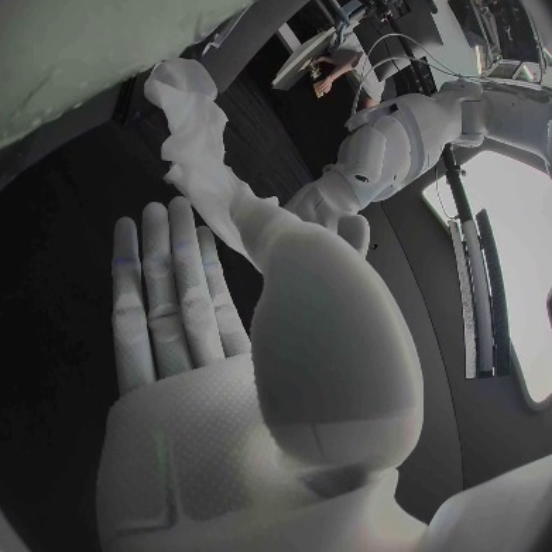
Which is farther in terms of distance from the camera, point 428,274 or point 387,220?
point 387,220

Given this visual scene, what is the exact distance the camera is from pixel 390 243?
1887 mm

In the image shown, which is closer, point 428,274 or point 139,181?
point 139,181

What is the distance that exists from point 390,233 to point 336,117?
4.665ft

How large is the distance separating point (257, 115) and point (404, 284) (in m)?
1.867

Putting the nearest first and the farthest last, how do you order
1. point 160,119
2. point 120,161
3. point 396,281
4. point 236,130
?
1. point 120,161
2. point 160,119
3. point 236,130
4. point 396,281

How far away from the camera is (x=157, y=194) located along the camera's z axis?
508mm

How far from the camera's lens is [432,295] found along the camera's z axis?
1281 mm

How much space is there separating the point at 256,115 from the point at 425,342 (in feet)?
6.890

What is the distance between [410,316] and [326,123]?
2.158 m

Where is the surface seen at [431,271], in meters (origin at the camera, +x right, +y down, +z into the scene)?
(1.380, -0.016, 1.372)

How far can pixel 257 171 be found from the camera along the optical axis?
1199 millimetres

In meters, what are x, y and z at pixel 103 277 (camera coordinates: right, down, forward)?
(-0.401, 0.007, 0.330)

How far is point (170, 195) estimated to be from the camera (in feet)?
1.810

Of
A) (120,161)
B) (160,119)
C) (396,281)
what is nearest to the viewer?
(120,161)

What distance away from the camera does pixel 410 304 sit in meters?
1.423

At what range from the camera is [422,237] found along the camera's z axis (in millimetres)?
1572

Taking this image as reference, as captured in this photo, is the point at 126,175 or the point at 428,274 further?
the point at 428,274

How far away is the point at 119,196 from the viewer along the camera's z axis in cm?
39.5

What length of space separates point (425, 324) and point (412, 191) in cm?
138.7

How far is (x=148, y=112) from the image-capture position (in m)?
0.211

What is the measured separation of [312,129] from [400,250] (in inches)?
67.06

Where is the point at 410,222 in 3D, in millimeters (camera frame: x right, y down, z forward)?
(1484, -454, 1772)
